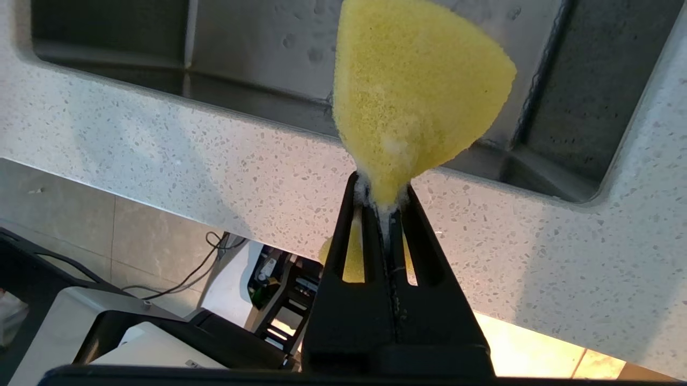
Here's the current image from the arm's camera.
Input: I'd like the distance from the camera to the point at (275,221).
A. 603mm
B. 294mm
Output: B
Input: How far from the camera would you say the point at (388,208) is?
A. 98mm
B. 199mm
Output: A
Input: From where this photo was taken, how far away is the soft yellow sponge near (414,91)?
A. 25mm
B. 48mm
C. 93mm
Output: C
